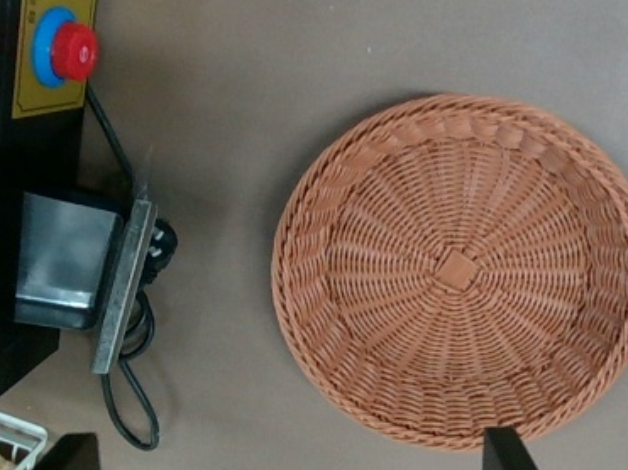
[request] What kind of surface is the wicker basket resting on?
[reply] It is resting on a plain, grey-brown surface.
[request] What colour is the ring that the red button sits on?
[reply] A blue ring.
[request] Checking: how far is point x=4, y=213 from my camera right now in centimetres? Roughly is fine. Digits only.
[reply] 49
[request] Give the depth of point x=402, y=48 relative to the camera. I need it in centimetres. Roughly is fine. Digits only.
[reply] 51
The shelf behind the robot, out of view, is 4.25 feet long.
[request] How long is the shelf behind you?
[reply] The shelf behind me is 4.25 feet long.
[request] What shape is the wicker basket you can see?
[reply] The wicker basket is round.
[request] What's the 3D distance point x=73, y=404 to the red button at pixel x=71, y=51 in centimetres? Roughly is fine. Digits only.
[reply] 35
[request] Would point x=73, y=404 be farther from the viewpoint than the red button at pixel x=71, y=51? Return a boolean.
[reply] true
